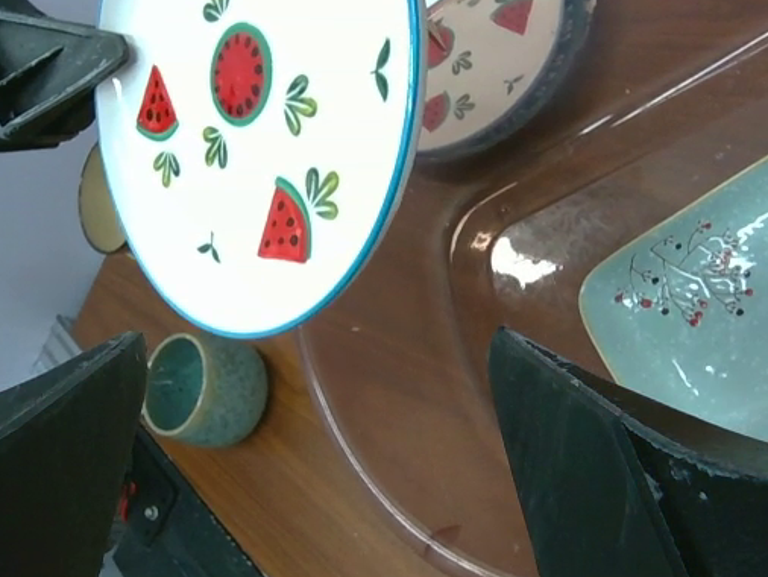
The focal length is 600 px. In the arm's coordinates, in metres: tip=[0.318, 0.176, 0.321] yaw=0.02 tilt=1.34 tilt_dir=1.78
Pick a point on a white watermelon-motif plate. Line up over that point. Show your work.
White watermelon-motif plate: at (260, 122)
Spot straight below the gripper: (632, 446)
Error right in the image ≈ -0.049 m
Error up in the image ≈ 0.103 m
Image right, in the arm's axes = (cos(yaw), sin(yaw)) = (cos(0.02), sin(0.02)) = (1.000, 0.020)
Image up, in the arm's axes = (-sin(yaw), cos(yaw)) = (-0.020, 1.000)
Move = error right × image right + error up × image up = -0.049 × (1.000, 0.020) + 0.103 × (-0.020, 1.000) = (-0.051, 0.102) m
Goal = tip + move = (0.318, 0.176) + (-0.051, 0.102) = (0.267, 0.278) m
Distance to move = √((-0.051)² + 0.102²) = 0.114 m
Lined up already (within 0.02 m)? 0.114 ≥ 0.02, so no
